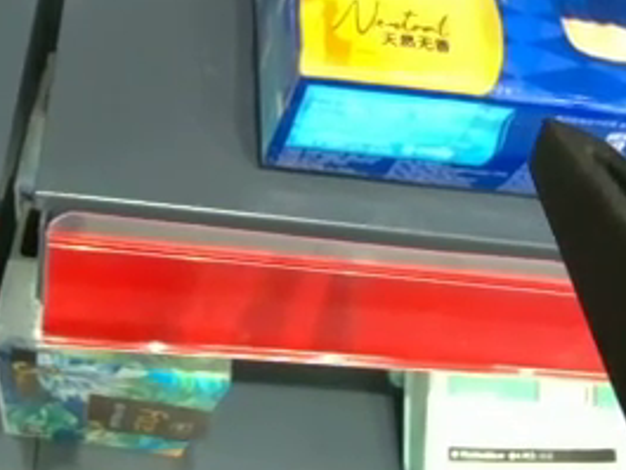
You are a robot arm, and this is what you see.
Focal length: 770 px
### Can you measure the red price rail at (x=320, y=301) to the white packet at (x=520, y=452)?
The vector from the red price rail at (x=320, y=301) to the white packet at (x=520, y=452) has a length of 17.9 inches.

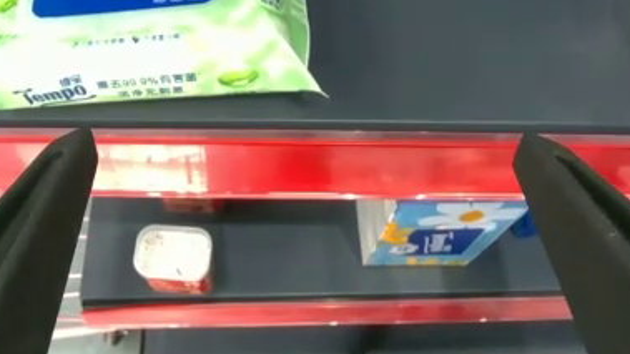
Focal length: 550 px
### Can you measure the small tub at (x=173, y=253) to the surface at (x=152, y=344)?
The vector from the small tub at (x=173, y=253) to the surface at (x=152, y=344) has a length of 22.3 inches.

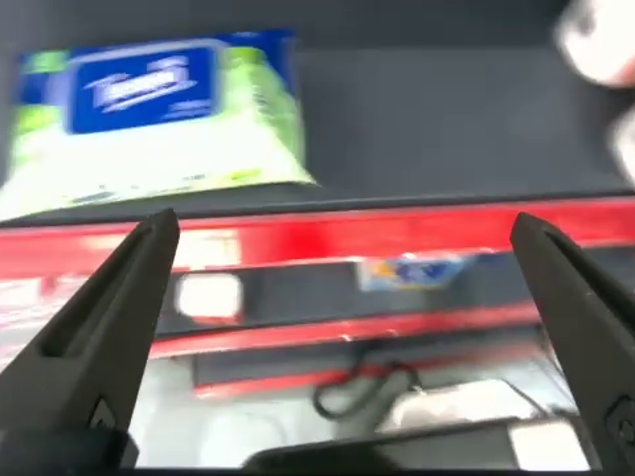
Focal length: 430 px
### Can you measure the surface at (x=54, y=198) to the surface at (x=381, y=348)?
The vector from the surface at (x=54, y=198) to the surface at (x=381, y=348) has a length of 41.9 inches.

